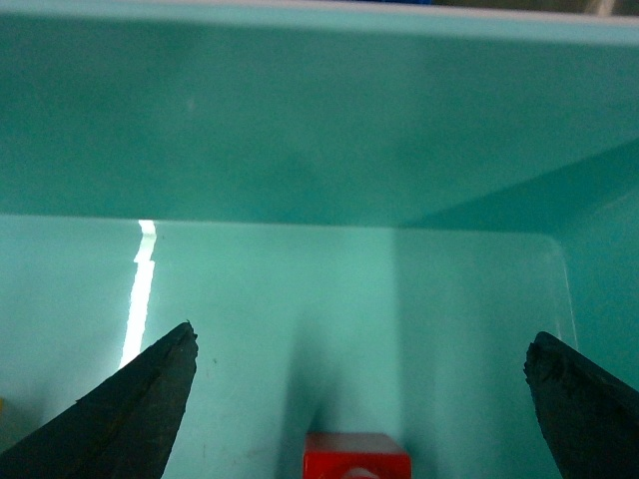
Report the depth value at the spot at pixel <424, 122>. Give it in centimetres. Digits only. 10.5
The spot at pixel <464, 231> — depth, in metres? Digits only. 0.172
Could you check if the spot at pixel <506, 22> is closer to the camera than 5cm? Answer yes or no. no
